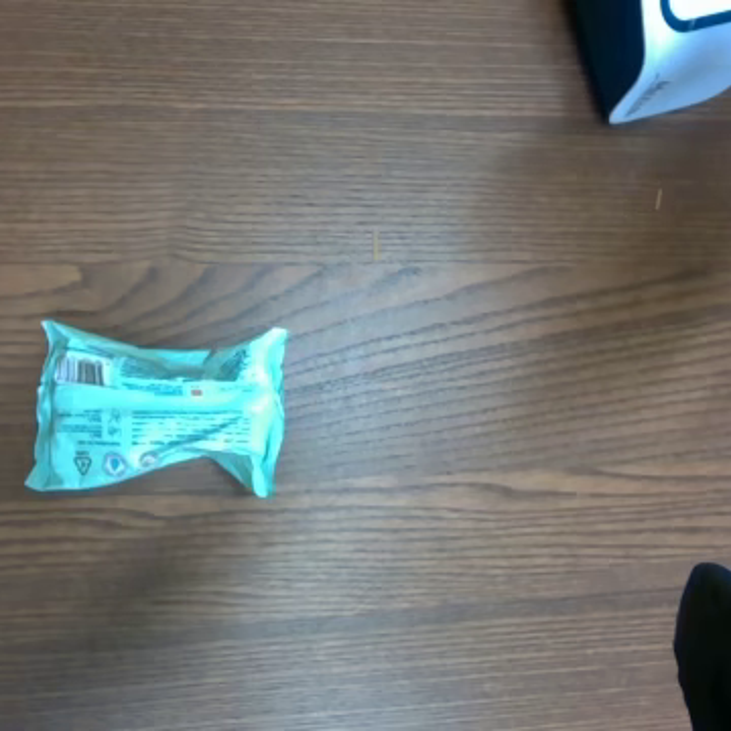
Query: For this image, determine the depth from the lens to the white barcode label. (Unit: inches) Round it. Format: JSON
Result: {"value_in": 13}
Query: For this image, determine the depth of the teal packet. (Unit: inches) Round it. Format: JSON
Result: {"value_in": 13}
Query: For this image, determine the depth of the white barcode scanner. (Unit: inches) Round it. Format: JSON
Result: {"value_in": 14}
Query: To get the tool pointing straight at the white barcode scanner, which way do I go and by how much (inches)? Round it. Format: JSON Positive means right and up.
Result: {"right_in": 7, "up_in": 3}
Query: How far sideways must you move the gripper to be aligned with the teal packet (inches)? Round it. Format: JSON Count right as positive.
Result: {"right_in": -3}
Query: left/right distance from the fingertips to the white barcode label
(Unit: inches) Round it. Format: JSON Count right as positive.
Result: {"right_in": -5}
